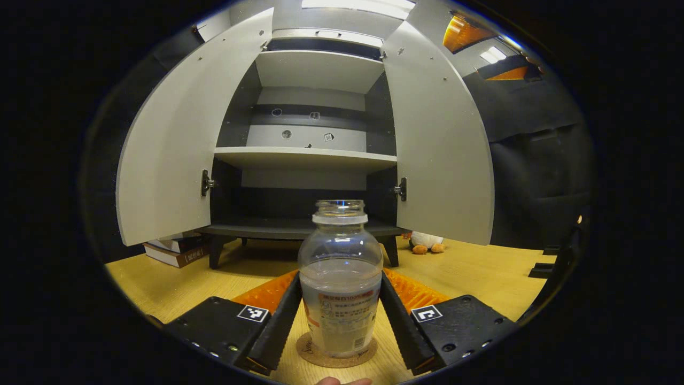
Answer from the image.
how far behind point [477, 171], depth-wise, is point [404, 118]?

Approximately 187 millimeters.

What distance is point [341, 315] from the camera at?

Approximately 94 millimeters.

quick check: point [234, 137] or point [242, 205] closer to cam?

Point [234, 137].

